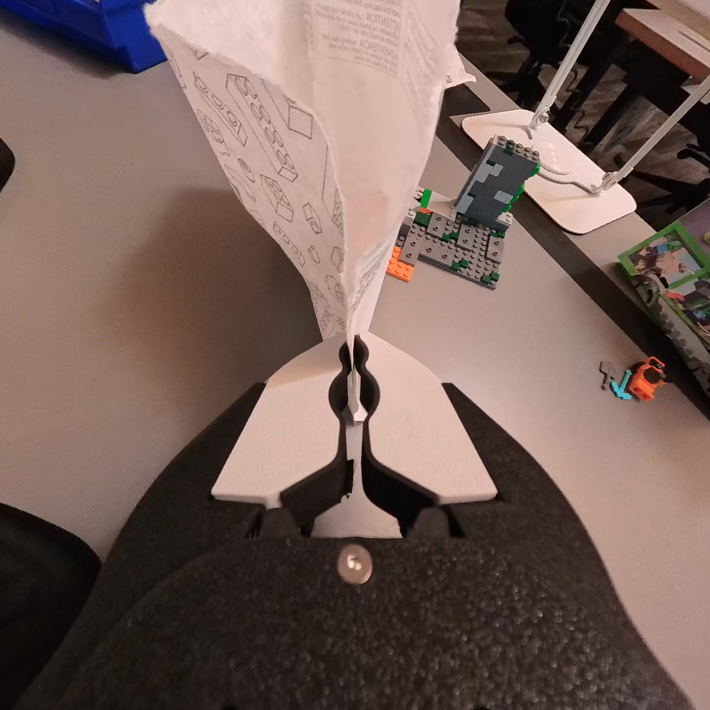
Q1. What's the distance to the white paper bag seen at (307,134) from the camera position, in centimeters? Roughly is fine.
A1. Looks like 8 cm.

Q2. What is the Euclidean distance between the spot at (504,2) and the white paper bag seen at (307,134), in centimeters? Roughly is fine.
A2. Somewhere around 491 cm.

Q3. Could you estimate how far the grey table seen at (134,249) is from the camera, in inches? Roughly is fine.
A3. It's 9 in away.

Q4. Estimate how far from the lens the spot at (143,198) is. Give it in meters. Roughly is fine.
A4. Around 0.25 m.

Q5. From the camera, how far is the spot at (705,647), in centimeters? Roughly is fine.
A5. About 19 cm.

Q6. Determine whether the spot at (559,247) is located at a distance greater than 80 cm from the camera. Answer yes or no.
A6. No.

